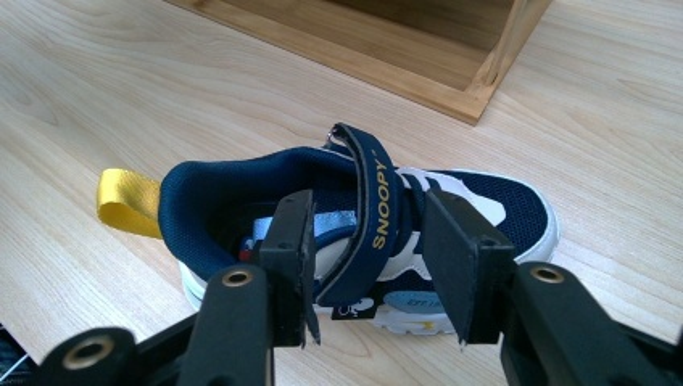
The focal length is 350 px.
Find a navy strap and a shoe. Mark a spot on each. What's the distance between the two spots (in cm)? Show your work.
Navy strap: at (347, 283), depth ≈ 14.8 cm
Shoe: at (219, 197), depth ≈ 17.5 cm
Difference in the image plane ≈ 7.3 cm
Depth difference = 17.5 − 14.8 = 2.7 cm
Distance = √(difference in the image plane² + depth difference²) = √(7.3² + 2.7²) = 7.8 cm
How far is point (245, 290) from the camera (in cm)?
6.6
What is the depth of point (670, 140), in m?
0.255
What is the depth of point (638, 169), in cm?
24.6
